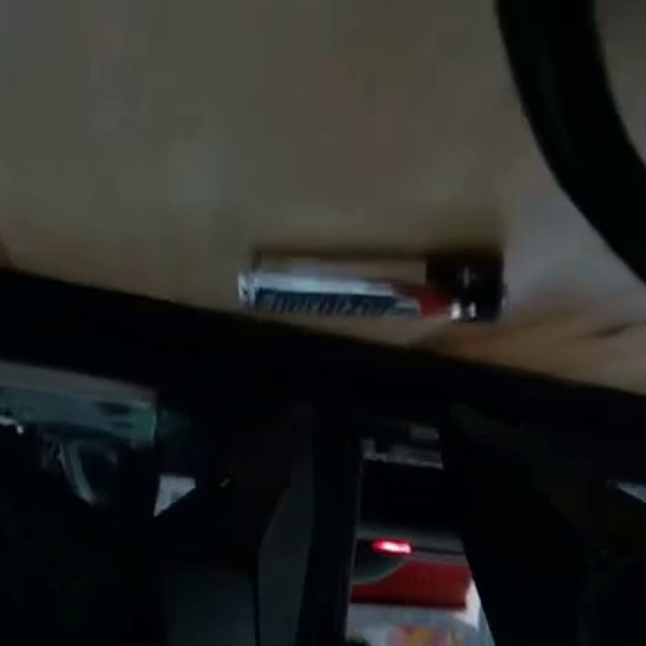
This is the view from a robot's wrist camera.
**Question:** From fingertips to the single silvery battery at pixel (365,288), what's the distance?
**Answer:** That's about 2.8 centimeters.

